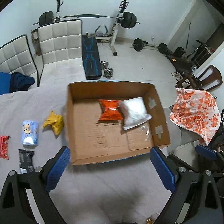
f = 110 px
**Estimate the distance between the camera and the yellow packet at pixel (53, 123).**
Its depth is about 32.9 cm.

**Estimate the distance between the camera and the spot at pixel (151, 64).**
Its depth is about 184.6 cm.

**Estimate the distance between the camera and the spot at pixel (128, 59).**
Its depth is about 173.0 cm.

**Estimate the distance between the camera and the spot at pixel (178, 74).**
Its depth is about 187.6 cm.

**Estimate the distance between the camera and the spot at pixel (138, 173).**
Its depth is about 36.2 cm.

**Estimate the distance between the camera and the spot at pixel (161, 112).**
Its depth is about 37.7 cm.

